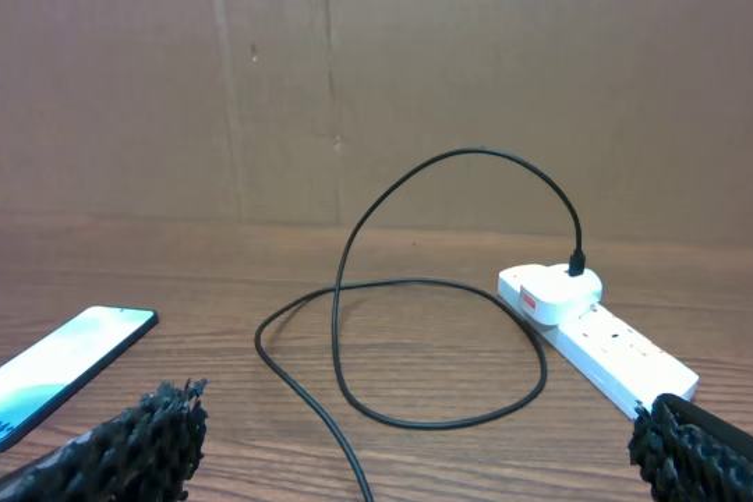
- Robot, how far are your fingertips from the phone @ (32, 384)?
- 40.1 cm
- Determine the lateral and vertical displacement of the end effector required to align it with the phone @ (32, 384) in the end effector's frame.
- 30.7 cm to the left, 16.6 cm down
